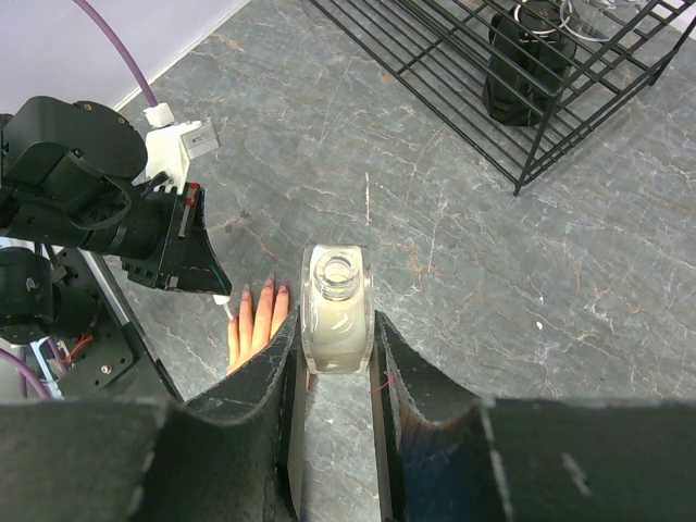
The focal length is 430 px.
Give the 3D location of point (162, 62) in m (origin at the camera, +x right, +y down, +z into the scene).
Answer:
(-0.284, -0.309, 0.653)

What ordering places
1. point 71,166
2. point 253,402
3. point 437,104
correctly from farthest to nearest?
point 437,104, point 71,166, point 253,402

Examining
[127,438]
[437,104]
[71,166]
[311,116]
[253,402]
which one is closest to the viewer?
[127,438]

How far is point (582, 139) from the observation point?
1.499 ft

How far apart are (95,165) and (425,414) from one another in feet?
0.896

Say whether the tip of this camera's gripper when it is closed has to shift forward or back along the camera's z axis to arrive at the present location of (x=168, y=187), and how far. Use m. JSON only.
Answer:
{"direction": "forward", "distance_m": 0.230}

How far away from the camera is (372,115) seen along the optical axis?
21.03 inches

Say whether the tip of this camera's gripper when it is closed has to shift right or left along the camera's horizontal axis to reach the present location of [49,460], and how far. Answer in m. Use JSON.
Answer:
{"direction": "left", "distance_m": 0.020}

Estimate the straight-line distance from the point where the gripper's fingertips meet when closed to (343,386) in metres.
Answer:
0.323

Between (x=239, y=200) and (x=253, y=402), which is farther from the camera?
(x=239, y=200)

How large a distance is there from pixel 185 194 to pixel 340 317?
0.297 metres

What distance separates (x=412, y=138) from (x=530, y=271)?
8.13 inches

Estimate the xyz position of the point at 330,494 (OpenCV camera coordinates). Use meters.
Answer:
(-0.016, 0.234, 0.425)

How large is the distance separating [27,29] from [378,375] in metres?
0.678

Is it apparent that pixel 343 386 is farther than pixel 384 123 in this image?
No

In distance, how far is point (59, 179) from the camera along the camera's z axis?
10.66 inches

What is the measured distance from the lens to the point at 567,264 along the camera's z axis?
1.430 ft

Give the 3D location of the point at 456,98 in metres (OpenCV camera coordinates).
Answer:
(0.133, -0.198, 0.513)

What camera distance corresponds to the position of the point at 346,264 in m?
0.124

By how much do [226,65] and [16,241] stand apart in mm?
358

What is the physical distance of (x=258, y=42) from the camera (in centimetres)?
61.0

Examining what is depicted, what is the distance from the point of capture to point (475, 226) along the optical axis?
0.467m

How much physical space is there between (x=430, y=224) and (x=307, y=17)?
36.3cm

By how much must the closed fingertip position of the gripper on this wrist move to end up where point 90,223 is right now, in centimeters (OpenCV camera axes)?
(-19.0, -5.0, 16.8)

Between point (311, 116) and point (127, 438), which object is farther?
point (311, 116)

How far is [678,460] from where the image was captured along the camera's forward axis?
0.033m

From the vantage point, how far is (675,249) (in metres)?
0.418
